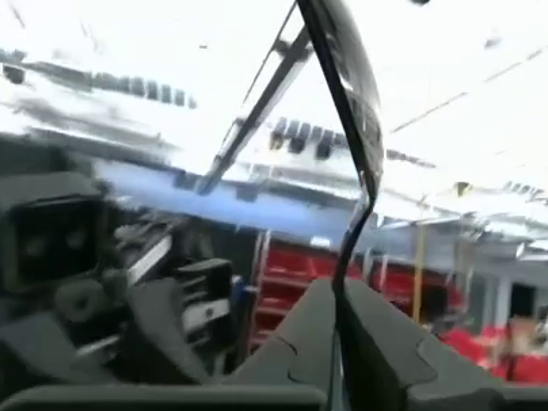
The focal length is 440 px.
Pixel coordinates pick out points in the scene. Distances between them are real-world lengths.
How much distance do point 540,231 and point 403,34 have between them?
3.224 meters

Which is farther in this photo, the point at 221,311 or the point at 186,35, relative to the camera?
the point at 186,35

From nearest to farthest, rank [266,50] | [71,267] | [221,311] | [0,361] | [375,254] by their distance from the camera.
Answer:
[0,361] → [71,267] → [221,311] → [266,50] → [375,254]

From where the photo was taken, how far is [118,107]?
432.6 cm

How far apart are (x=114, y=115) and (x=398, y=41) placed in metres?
2.807

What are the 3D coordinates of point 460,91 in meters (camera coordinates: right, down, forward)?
(1.515, -0.922, 3.543)

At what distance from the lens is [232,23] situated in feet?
10.417

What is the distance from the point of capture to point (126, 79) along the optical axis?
392.0 centimetres

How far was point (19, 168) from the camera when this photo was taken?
0.805ft

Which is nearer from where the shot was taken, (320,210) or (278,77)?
(278,77)

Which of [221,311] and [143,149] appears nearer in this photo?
[221,311]

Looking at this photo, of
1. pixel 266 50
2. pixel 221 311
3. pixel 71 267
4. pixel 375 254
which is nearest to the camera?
pixel 71 267

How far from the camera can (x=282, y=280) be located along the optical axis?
4.344m

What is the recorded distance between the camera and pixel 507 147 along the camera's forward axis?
407.8 cm

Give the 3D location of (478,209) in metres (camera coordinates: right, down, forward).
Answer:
(2.347, 0.049, 4.965)

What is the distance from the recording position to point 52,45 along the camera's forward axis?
12.156ft

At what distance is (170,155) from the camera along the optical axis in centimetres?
495.7

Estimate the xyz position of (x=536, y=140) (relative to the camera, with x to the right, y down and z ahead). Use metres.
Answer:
(2.384, -0.590, 3.918)

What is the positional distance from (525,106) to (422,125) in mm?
845

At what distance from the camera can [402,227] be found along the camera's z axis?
509.2 cm

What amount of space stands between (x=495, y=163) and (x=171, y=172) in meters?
3.496

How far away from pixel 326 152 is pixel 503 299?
2593 mm

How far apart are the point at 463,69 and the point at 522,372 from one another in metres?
2.201
